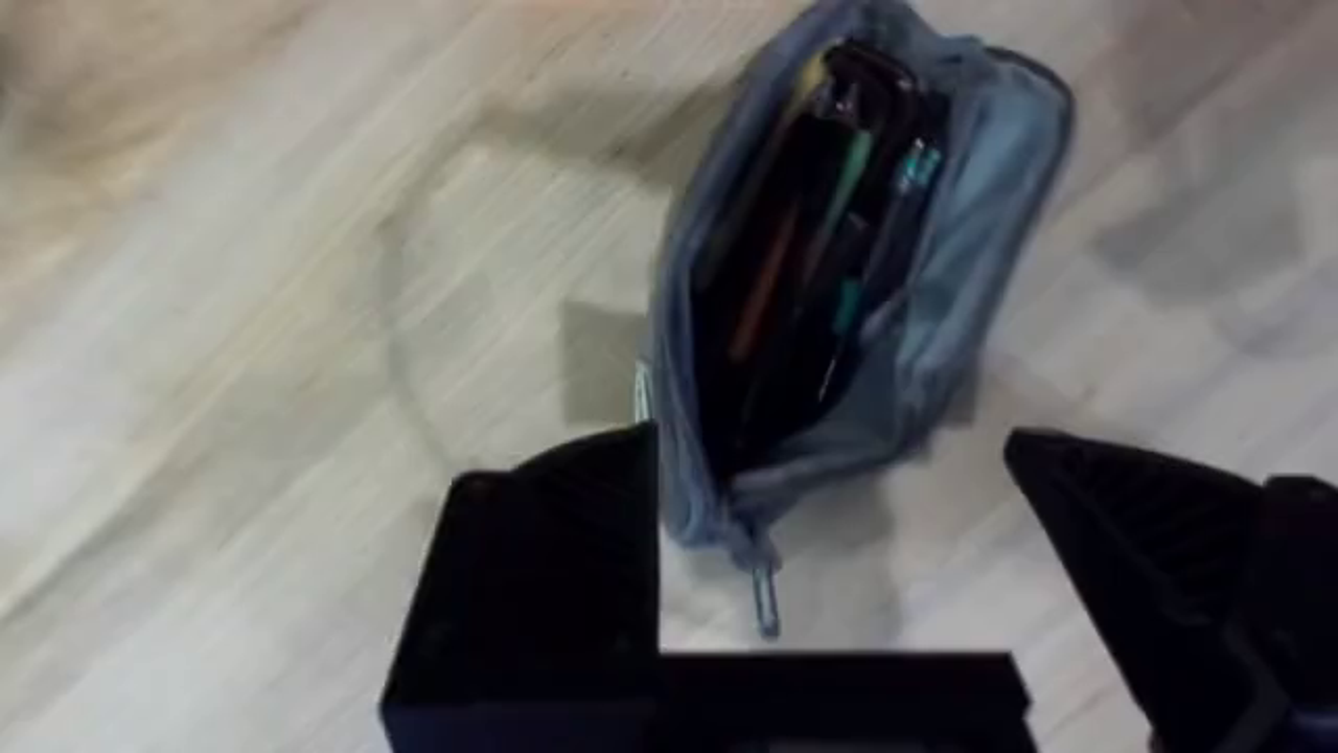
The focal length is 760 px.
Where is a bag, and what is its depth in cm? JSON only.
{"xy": [916, 335], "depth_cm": 27.8}
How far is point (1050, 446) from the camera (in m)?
0.189
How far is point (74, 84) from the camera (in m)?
0.320
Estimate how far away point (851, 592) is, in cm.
36.8
